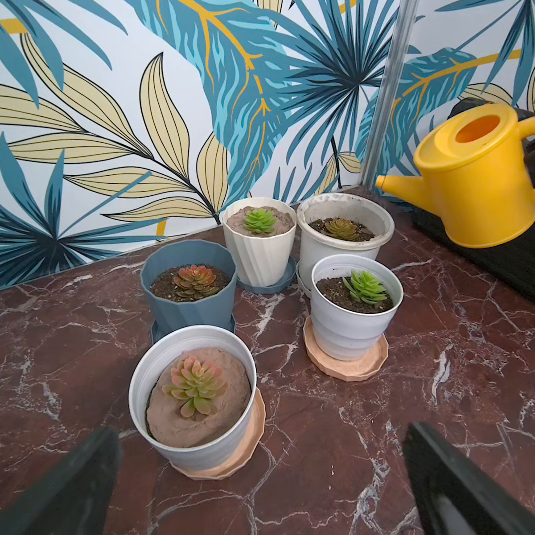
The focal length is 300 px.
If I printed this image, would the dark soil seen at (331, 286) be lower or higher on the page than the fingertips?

Higher.

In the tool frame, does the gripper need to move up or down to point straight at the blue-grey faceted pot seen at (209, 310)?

down

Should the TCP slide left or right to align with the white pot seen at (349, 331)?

right

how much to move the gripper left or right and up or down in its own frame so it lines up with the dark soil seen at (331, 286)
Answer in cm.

11.1 right, then 15.4 down

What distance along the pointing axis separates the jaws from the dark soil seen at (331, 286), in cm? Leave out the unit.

34.8

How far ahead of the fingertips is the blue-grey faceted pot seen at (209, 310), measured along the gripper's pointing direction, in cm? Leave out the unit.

27.1

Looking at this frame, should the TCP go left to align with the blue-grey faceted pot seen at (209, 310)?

Yes.

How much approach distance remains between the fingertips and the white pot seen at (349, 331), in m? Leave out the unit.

0.265

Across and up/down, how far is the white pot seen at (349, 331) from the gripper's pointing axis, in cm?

12.0 right, then 17.1 down

